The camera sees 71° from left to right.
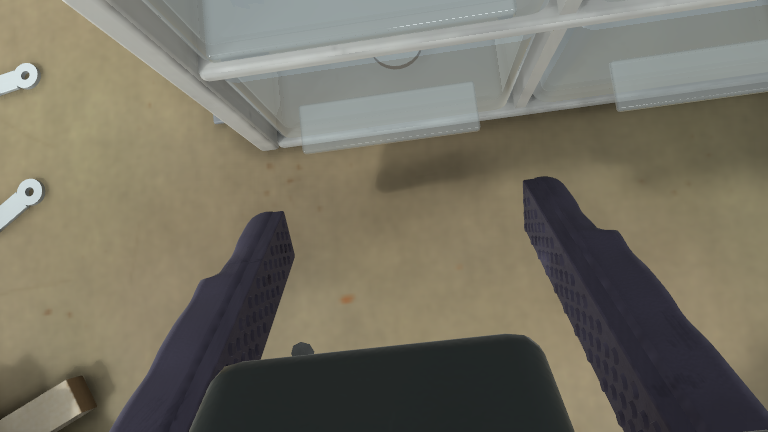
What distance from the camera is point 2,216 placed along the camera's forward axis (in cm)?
22.3

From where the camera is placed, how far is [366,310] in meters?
0.207

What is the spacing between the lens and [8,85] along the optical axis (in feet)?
0.753

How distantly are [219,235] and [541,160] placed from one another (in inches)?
5.11

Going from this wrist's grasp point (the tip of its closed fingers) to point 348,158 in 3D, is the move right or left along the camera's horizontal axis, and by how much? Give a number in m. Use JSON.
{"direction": "left", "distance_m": 0.021}

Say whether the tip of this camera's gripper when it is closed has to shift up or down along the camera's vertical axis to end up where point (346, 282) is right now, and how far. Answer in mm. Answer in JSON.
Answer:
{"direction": "down", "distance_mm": 25}

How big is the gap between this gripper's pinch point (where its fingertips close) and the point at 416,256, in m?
0.042

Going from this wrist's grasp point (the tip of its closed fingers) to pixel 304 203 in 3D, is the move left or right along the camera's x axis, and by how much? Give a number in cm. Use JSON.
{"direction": "left", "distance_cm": 3.8}

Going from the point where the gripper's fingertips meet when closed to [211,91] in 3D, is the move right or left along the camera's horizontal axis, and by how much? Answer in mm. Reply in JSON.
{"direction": "left", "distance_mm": 55}

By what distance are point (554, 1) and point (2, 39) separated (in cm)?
23.2

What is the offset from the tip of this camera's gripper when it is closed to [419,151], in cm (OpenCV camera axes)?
(0.8, -2.6, 4.4)

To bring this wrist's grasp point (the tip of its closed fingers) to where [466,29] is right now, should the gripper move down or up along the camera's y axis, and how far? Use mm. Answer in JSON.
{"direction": "up", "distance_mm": 48}

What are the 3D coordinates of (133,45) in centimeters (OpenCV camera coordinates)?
(-5.5, -3.8, 11.9)

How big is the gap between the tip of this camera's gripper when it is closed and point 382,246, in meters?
0.043

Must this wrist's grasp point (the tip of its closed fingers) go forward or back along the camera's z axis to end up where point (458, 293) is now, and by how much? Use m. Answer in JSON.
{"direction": "forward", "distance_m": 0.036}

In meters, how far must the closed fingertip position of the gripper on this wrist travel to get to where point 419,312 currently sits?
0.051

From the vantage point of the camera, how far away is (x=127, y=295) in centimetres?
21.6

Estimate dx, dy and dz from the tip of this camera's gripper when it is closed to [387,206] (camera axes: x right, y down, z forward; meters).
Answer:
(-0.005, -0.005, 0.042)

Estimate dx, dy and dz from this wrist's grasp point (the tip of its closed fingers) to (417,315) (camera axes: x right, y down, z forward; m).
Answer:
(0.006, 0.037, 0.036)

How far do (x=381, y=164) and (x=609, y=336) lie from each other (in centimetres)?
13.0
